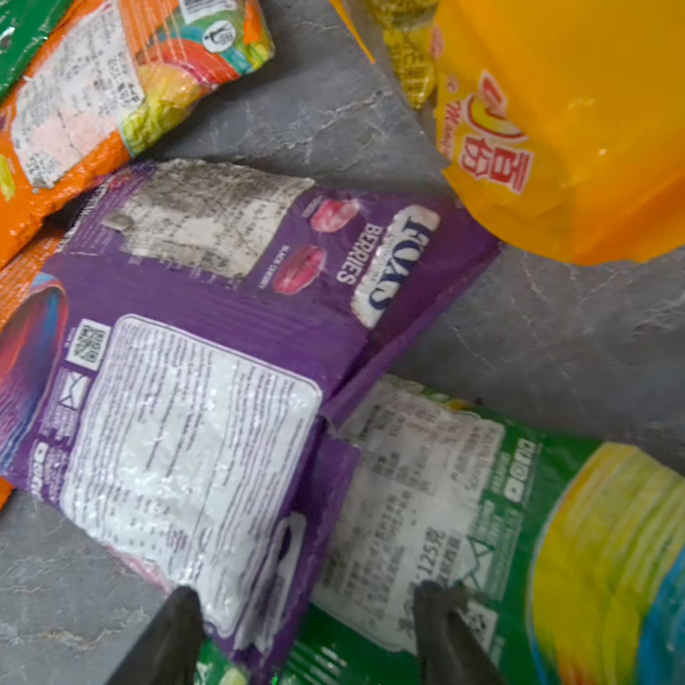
> To put the purple packet at x=195, y=376 on the opposite side of the green packet at x=631, y=557 in the camera's view, should it be moved left or right?
Right
> Shifting the green packet at x=631, y=557 which way, left or right in the camera view, would widen the horizontal gap between it and the purple packet at x=195, y=376?
Right
> Scanning this photo from bottom to top, which do you reach first, the green packet at x=631, y=557 or the purple packet at x=195, y=376?
The green packet
